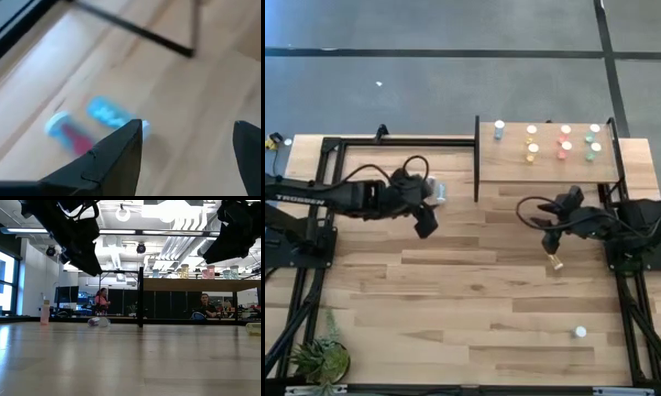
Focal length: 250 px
the red bottle seen at 66,133 L/R of the gripper: left
jaw tips to the red bottle seen at 66,133 forward along the gripper's axis: 12.1 cm
Tool tip up/down in camera frame to the red bottle seen at 66,133: down
the blue bottle seen at 109,111 from gripper fingertips: 15.8 cm
